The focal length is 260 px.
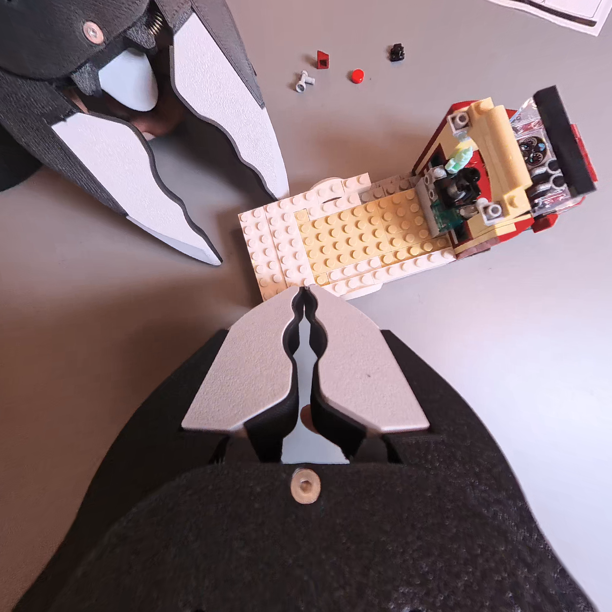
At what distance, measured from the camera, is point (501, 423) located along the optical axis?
16.0cm

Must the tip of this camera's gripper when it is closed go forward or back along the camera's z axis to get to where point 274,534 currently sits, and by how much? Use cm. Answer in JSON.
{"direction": "back", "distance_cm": 10.1}

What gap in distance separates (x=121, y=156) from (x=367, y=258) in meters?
0.131

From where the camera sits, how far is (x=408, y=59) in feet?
0.572

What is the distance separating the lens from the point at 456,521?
4.5cm

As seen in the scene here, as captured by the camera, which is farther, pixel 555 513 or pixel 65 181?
pixel 65 181

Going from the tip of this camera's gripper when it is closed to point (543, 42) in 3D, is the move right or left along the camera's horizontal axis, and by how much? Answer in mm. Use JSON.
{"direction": "right", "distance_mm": 157}

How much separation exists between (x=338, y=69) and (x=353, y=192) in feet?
0.327

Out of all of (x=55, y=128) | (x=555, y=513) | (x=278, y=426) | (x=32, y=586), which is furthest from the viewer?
(x=555, y=513)

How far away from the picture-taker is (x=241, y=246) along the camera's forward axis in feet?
0.573

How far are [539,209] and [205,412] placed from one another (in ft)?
0.479

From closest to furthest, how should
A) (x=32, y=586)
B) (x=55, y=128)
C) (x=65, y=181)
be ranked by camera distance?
(x=32, y=586)
(x=55, y=128)
(x=65, y=181)

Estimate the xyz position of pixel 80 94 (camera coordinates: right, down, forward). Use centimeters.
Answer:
(-13.0, -12.2, 14.7)

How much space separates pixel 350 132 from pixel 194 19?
0.336 ft

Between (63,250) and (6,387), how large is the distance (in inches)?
4.06

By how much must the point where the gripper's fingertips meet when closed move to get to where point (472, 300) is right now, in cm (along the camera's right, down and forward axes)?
(10.7, 0.5, 2.0)

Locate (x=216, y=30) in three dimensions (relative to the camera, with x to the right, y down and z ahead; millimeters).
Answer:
(-39, -118, 110)

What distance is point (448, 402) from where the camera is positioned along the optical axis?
0.229ft

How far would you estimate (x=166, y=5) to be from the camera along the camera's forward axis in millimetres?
101

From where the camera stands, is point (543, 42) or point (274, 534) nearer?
point (274, 534)

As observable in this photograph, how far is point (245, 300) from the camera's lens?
173mm

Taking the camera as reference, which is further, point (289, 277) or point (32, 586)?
point (289, 277)

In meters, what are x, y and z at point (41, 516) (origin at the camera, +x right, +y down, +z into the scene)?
(-0.178, 0.142, 0.173)

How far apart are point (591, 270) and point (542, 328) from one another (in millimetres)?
47

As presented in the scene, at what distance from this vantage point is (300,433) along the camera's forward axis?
0.547 feet

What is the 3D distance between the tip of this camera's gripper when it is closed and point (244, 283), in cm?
5.1

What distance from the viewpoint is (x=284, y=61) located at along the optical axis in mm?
179
